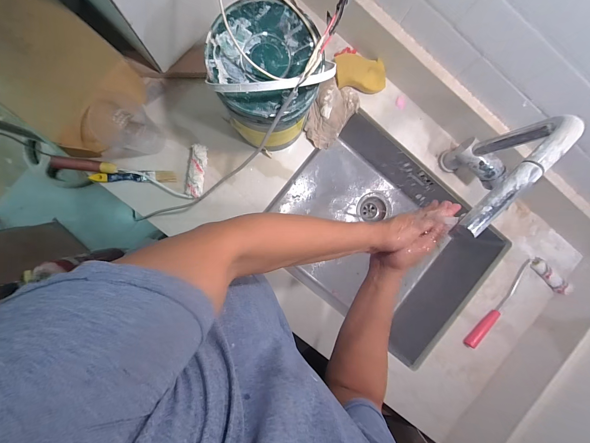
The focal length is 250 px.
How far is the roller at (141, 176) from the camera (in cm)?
54.2
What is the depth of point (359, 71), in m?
0.560
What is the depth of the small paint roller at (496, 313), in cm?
62.4
